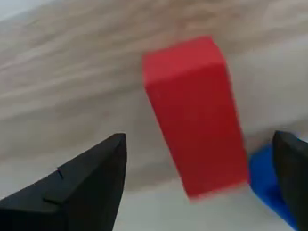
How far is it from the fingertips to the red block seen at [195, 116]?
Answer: 14 mm
